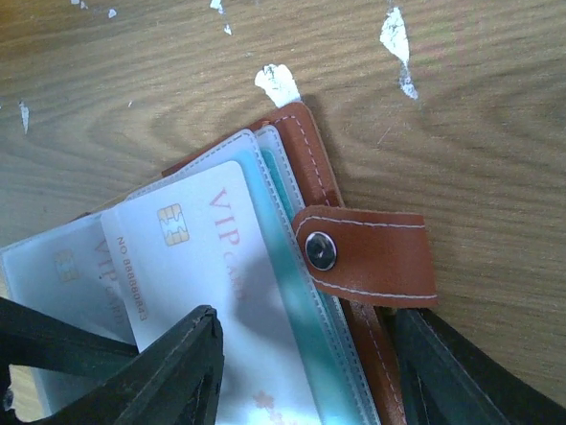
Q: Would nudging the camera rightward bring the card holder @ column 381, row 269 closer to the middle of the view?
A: yes
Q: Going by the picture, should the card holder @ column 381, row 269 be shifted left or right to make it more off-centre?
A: right
